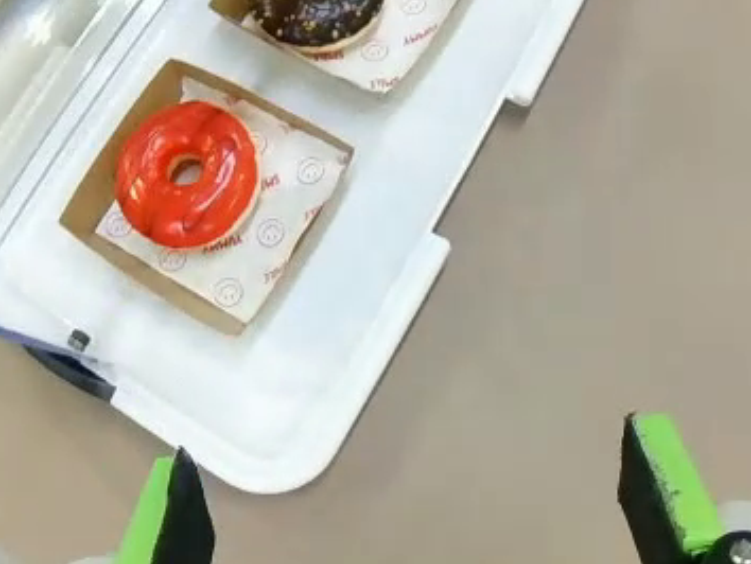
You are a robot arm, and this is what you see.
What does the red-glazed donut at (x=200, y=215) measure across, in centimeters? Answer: 8.8 centimeters or so.
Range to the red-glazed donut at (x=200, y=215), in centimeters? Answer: 44.5 centimeters, roughly.
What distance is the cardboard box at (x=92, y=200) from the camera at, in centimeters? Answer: About 46.7 centimeters from the camera.
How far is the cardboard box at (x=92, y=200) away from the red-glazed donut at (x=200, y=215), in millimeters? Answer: 78 millimeters or so.
